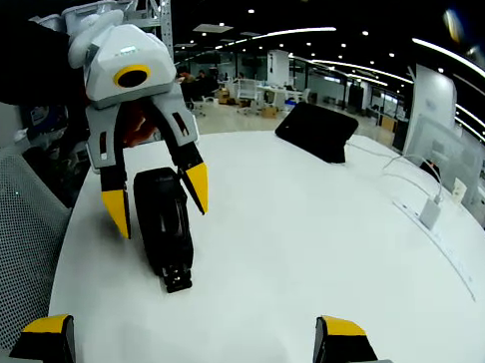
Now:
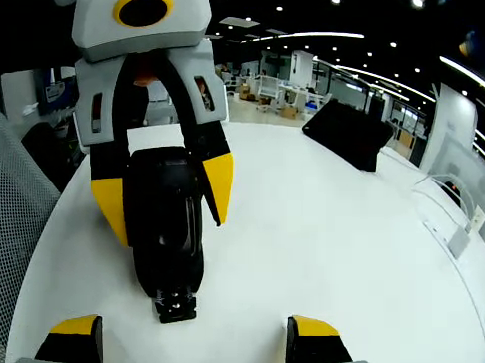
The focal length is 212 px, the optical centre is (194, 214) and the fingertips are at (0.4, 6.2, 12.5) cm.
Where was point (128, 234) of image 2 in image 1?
[128, 229]
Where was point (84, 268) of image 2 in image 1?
[103, 260]
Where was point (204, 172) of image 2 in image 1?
[187, 178]
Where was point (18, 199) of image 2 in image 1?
[35, 215]
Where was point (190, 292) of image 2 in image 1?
[186, 267]
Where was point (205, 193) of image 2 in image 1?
[190, 193]
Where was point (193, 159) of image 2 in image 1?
[179, 171]
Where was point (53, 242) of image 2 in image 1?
[75, 243]
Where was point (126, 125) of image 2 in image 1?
[121, 147]
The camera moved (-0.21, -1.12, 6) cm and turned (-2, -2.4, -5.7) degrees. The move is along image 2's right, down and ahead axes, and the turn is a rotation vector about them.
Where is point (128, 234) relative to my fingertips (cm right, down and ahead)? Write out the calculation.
In image 1: (128, 229)
Lens distortion: small
Without the rotation = (128, 229) rotated by (2, 2.4, 5.7) degrees = (137, 215)
Parallax in y = 215 − 234 = -19 px
Pixels from centre = 215 − 214 = 1 px
Depth = (focal length × move down − pixels from centre × move ahead) / parallax = (212 × (-1.12) − 1 × 6) / (-19) = (-237.44 − 6) / (-19) = -243.44 / (-19) = 12.8 cm
Right of the camera ≈ -4.2 cm
Down from the camera ≈ 1.3 cm
Offset = (right, down, depth) − fingertips = (-4.2, 1.3, 12.8) − (0.4, 6.2, 12.5) = (-4.6, -4.9, 0.3) cm
Between the fingers? no
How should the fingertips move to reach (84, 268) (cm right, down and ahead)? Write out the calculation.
In image 1: (103, 260)
Lens distortion: too large to triangulate
Depth ≈ 15.5 cm
Right of the camera ≈ -9.2 cm
Down from the camera ≈ 4.5 cm
Offset = (right, down, depth) − fingertips = (-9.2, 4.5, 15.5) − (0.4, 6.2, 12.5) = (-9.6, -1.7, 3.0) cm
Between the fingers? no
